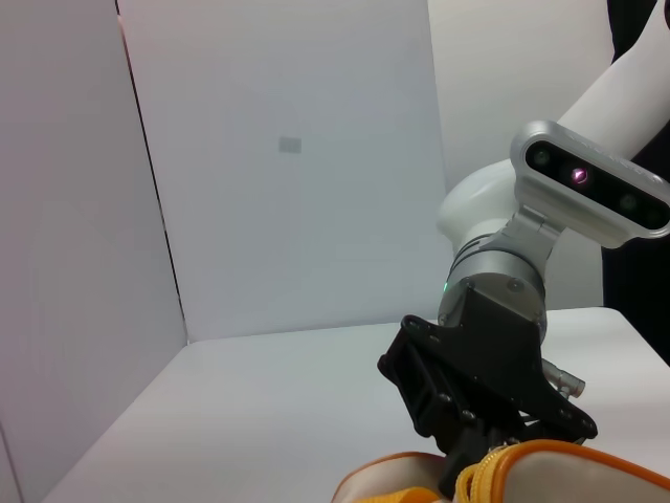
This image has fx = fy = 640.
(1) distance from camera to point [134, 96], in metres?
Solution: approx. 0.863 metres
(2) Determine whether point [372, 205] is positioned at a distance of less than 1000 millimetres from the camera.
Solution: yes
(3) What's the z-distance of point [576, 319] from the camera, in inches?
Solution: approx. 31.4 inches
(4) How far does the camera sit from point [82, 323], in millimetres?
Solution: approx. 673 millimetres
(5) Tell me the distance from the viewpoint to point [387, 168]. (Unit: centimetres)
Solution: approx. 85.4 centimetres
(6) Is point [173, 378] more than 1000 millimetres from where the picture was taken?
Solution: no
